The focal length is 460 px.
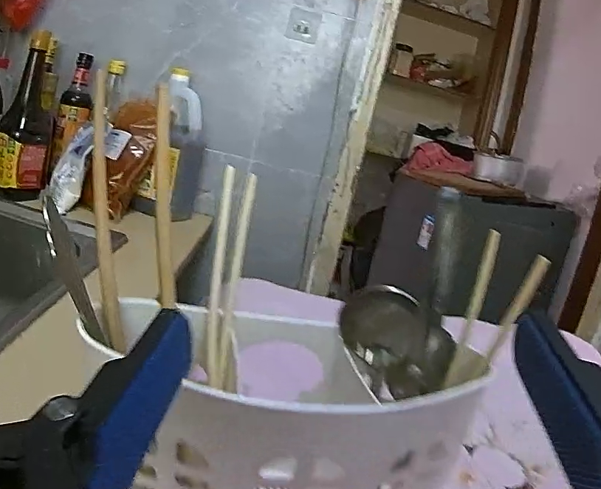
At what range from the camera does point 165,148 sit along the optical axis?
21.2 centimetres

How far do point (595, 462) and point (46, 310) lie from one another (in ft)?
1.39

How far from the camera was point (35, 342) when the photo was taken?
1.053 ft

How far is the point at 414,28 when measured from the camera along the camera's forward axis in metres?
1.99

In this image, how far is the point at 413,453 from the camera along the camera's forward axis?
0.18 metres

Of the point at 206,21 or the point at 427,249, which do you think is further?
the point at 427,249

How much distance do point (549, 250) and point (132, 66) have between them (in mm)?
1289

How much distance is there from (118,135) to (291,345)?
57.6cm

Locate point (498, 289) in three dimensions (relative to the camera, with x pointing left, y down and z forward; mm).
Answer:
(-608, 153, 1312)

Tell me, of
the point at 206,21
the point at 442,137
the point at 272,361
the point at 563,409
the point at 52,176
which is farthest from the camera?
the point at 442,137

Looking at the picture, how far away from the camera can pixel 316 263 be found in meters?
0.89

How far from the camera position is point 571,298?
1049mm

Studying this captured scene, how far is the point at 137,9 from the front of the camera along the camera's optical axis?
73.1 cm

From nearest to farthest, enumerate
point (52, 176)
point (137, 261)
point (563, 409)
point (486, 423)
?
point (563, 409), point (486, 423), point (137, 261), point (52, 176)

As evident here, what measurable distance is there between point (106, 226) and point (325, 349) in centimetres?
12.4

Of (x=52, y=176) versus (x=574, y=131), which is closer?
(x=52, y=176)

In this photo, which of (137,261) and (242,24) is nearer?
(137,261)

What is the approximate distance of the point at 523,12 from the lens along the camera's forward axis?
1.79 meters

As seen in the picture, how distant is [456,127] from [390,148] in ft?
1.29

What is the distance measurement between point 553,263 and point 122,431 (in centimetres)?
150.2

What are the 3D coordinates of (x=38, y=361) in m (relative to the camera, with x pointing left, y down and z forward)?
(0.203, 0.095, 0.300)

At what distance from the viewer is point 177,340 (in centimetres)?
10.5

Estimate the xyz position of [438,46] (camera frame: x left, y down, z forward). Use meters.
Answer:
(-0.674, -0.973, 2.017)
